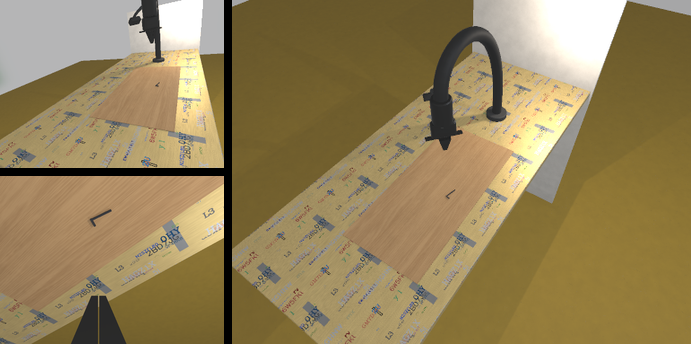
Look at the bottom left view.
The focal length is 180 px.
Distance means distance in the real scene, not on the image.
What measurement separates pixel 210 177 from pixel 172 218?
8.6 centimetres

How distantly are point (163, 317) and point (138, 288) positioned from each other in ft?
2.187

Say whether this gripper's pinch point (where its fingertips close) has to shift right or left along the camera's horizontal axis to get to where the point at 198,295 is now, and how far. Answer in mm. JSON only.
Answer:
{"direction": "right", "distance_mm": 956}

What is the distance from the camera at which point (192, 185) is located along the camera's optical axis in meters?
0.306

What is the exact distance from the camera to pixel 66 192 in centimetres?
29.3

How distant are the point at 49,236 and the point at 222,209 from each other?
0.332m

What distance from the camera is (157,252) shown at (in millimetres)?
392

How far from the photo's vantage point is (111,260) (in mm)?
393

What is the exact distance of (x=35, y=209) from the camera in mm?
306

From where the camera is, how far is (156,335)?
2.484 meters

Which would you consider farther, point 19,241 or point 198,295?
point 198,295

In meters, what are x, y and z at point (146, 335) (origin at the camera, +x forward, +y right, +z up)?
(2.457, 0.468, -1.034)

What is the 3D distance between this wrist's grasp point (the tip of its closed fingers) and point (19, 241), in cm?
26.8

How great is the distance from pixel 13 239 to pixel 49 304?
0.213 m

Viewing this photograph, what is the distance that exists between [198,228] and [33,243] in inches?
13.18

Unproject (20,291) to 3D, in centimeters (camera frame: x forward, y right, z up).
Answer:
(43.2, -22.9, -7.8)

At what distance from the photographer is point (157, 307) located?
6.804 feet

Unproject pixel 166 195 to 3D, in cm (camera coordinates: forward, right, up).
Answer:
(31.3, 9.5, 11.2)

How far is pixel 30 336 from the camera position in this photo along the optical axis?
0.573m

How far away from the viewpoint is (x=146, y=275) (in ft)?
1.426

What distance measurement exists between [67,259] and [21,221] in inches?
4.66
